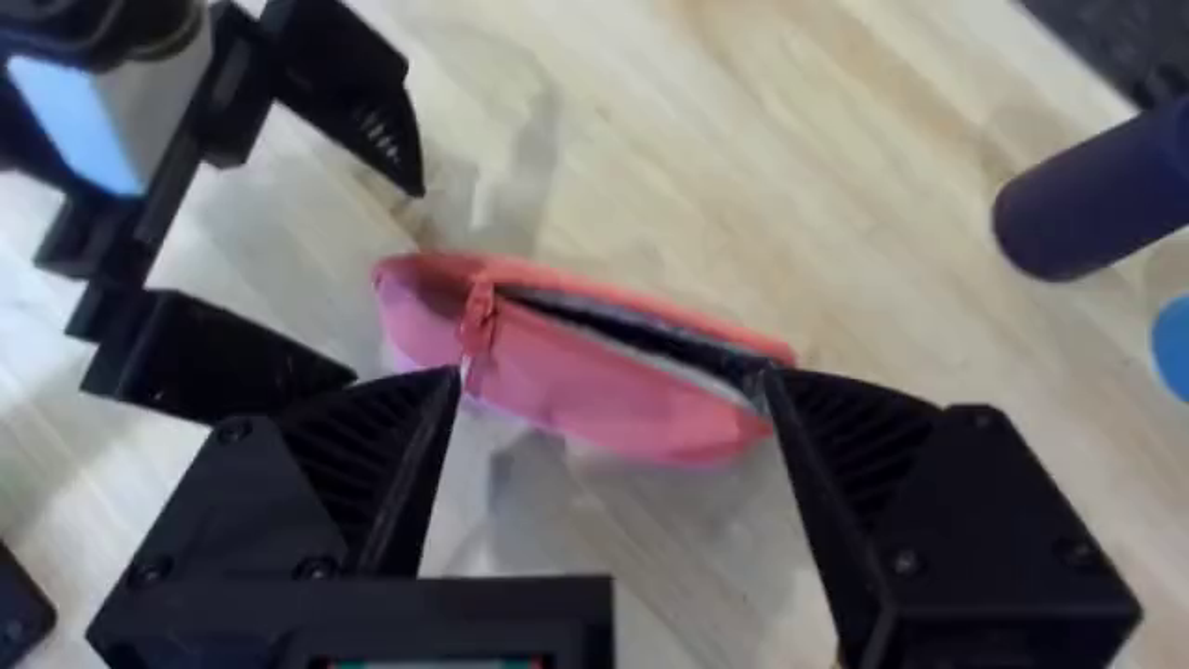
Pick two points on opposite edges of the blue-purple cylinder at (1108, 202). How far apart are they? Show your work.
Physical size ≈ 6.5 cm
Opposite edges: (1080, 144), (1132, 251)
Size in pixels = sqrt((1132 - 1080)^2 + (251 - 144)^2) = 119 px
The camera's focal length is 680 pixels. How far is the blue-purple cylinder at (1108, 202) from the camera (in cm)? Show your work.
Depth = focal length * physical size / size in pixels = 680 * 6.5 / 119 = 37.1 cm
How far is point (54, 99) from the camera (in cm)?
17.4
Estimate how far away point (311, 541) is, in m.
0.116
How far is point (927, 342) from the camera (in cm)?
42.1
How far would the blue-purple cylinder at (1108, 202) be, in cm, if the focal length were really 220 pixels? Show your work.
Depth = focal length * physical size / size in pixels = 220 * 6.5 / 119 = 12.0 cm
